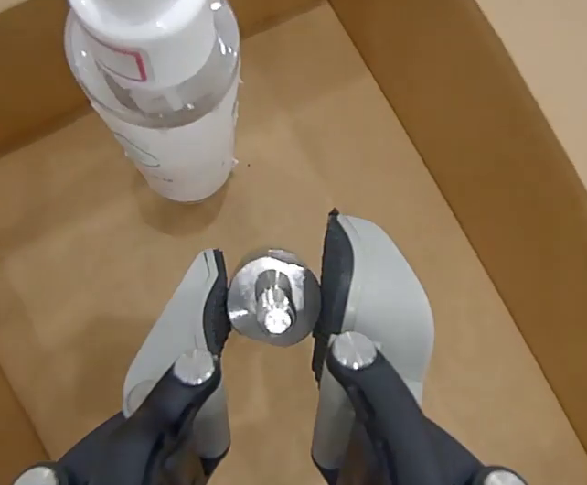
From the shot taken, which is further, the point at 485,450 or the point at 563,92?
the point at 485,450

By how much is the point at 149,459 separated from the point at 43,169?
0.156 meters

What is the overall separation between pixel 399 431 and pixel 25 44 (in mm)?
161

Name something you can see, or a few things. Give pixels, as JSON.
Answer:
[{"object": "clear spray bottle", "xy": [150, 43]}]

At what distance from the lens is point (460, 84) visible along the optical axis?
169 mm

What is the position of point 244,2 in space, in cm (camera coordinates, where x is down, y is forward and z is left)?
(-10.1, 18.4, 2.2)

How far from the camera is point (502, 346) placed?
203mm

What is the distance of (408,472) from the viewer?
0.067 meters

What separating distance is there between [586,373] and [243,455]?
0.150 meters

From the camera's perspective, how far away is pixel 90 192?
0.607ft

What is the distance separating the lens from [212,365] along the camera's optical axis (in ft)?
0.285

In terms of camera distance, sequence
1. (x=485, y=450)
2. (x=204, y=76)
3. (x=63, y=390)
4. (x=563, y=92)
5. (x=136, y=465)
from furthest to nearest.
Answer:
(x=485, y=450)
(x=63, y=390)
(x=563, y=92)
(x=204, y=76)
(x=136, y=465)

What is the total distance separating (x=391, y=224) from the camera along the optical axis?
203 millimetres

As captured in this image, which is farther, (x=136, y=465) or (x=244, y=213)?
(x=244, y=213)

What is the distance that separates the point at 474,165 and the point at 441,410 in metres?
0.110

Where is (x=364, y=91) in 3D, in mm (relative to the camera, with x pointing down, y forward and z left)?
(-71, 208, -32)

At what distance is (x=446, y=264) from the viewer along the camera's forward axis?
20.4cm

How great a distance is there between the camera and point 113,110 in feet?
0.341
